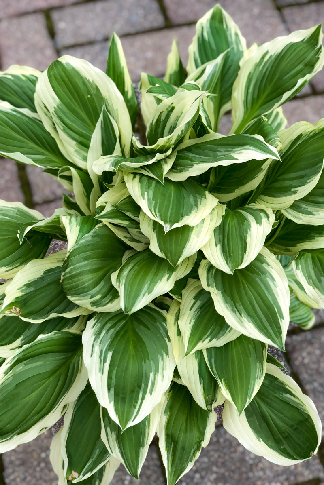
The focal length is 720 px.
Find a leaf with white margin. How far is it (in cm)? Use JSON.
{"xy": [128, 361], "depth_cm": 90.7}
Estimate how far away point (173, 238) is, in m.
0.87
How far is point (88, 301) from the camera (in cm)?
90.3
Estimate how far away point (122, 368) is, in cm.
90.3
